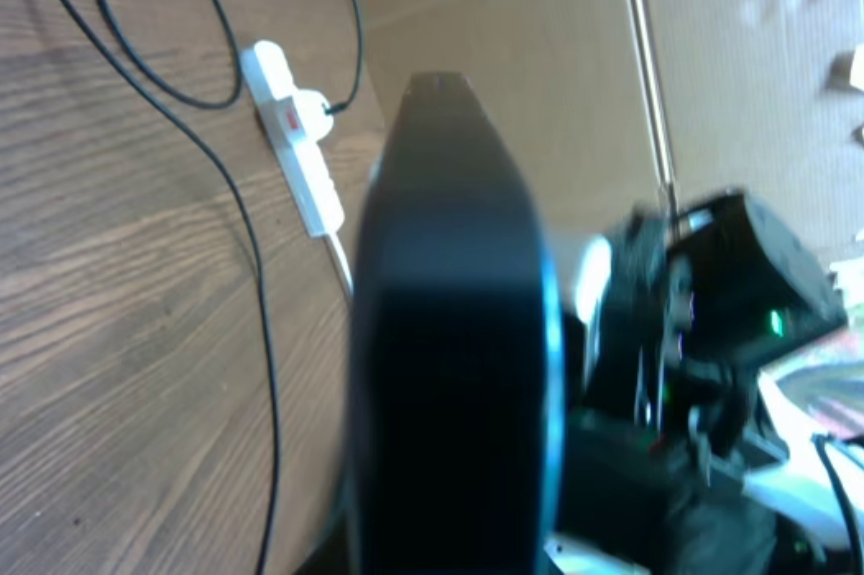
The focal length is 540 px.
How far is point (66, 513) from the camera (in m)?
0.28
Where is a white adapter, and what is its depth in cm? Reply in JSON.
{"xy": [296, 120], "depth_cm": 52.7}
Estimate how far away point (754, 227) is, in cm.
20.5
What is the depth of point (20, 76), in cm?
31.0
